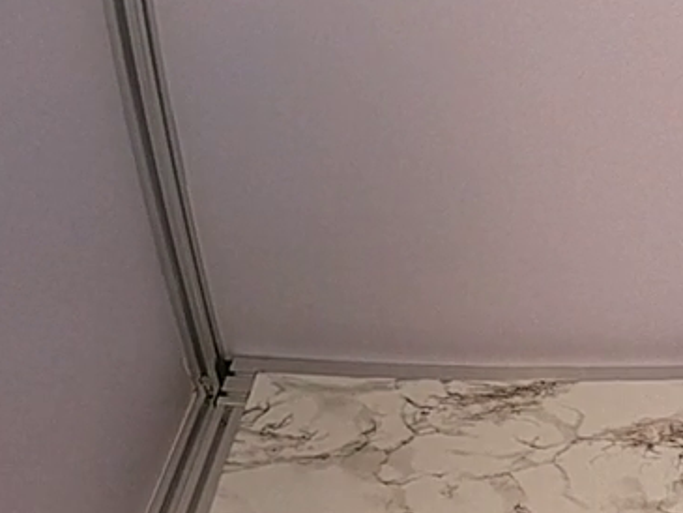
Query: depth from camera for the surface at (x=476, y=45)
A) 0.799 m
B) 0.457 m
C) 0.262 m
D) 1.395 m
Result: B)
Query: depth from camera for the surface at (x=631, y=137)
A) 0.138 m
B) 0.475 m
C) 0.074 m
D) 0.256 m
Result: B)
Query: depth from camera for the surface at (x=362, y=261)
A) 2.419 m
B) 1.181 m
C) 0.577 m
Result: C)
